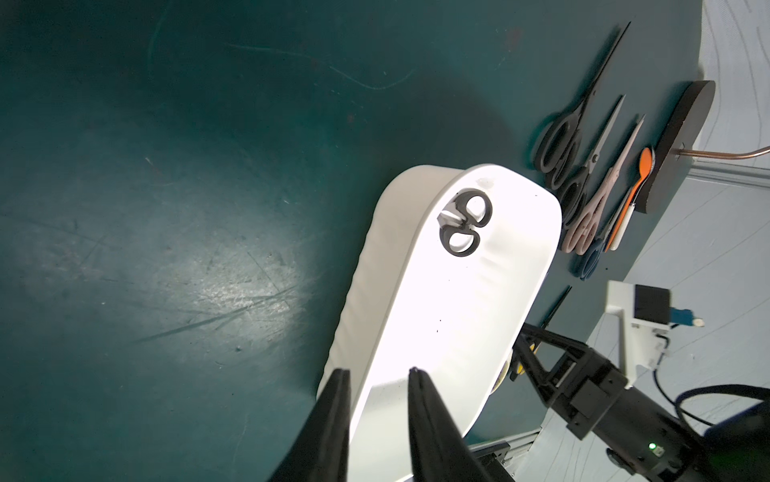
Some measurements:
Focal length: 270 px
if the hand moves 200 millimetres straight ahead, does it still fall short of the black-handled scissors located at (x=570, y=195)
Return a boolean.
true
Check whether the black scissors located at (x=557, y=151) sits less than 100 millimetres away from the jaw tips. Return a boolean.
false
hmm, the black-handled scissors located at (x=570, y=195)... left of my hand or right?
right
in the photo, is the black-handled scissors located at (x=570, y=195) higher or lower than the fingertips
higher
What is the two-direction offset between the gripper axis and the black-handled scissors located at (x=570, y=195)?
238 millimetres to the right, then 23 millimetres down
